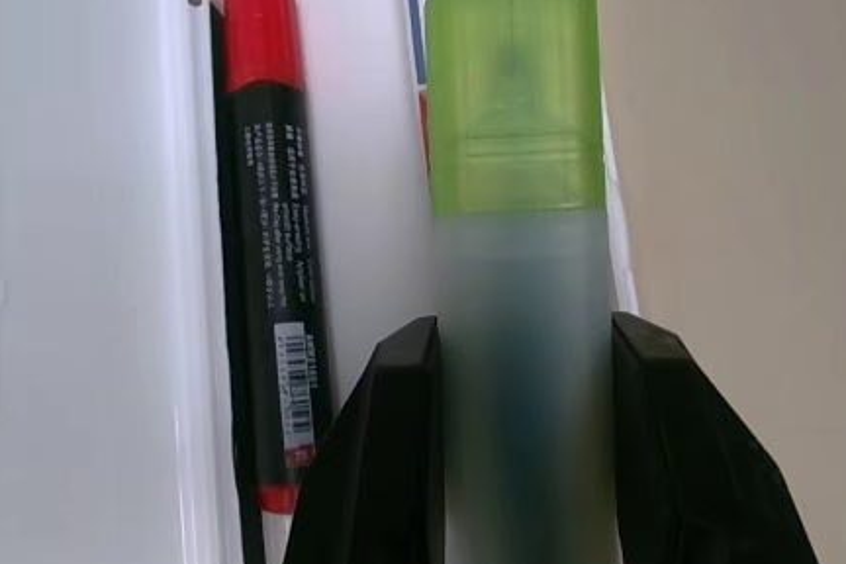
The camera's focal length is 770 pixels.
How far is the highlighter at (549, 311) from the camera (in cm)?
10.7
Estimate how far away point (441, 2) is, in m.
0.11
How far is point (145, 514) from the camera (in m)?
0.15
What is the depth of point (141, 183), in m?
0.17
